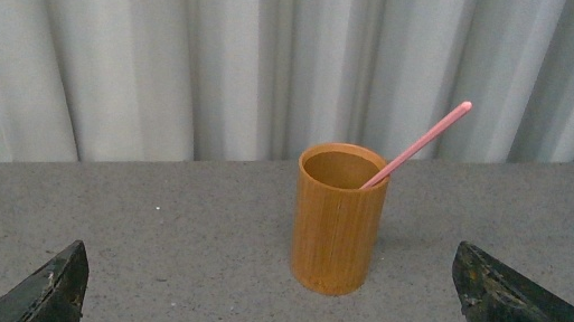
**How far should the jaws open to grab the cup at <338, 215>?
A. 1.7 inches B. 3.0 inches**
B. 3.0 inches

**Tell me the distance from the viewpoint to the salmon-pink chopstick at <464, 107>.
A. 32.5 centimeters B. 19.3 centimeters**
A. 32.5 centimeters

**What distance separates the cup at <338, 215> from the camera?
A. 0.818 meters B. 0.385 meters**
B. 0.385 meters

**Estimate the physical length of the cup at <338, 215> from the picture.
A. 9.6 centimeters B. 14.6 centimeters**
B. 14.6 centimeters

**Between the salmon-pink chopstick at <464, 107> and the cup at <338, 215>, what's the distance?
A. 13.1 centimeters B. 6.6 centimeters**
A. 13.1 centimeters

